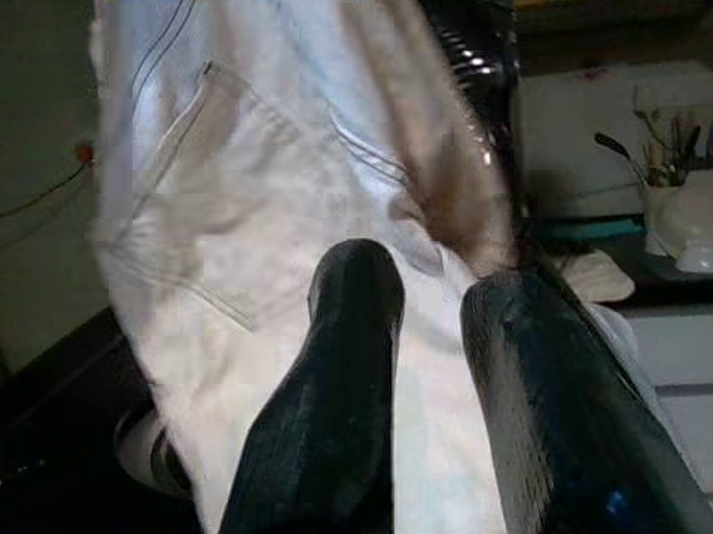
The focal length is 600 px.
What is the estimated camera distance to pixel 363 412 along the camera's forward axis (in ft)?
0.209

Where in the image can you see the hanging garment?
(247, 176)

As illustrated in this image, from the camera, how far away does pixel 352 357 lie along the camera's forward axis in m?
0.070

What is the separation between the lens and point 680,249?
0.990 m

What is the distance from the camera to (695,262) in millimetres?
964
